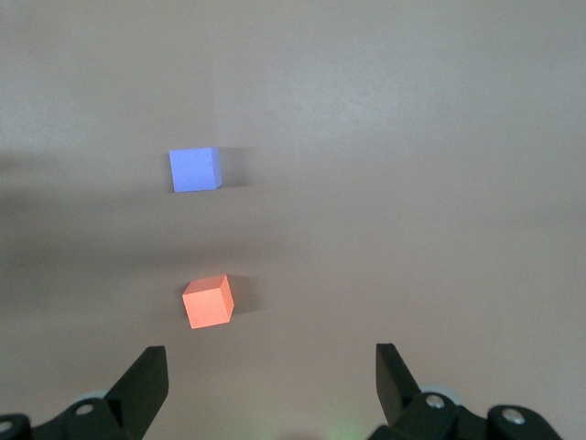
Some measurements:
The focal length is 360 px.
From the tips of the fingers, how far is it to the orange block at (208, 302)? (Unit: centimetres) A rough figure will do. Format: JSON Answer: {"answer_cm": 42}
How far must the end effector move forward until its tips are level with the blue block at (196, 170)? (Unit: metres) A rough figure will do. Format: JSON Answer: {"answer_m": 0.35}
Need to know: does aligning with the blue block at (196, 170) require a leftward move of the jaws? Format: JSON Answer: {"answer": true}
